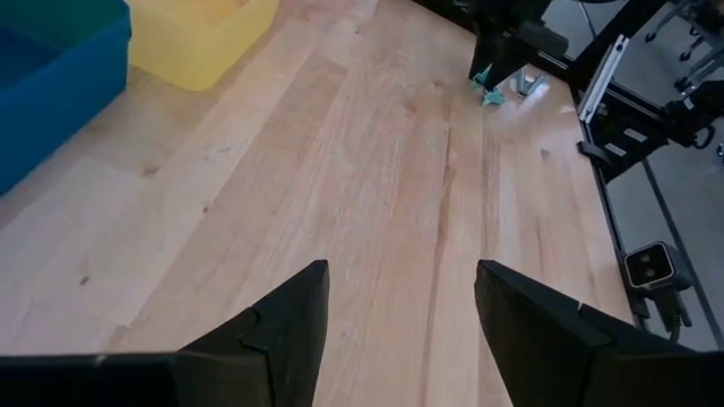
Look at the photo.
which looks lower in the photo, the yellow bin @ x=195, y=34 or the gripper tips The gripper tips.
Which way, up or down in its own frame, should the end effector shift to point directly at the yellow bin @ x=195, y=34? Up.
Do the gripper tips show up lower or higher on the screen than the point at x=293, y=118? Lower.
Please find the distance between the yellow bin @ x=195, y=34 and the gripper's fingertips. 26.8 centimetres.
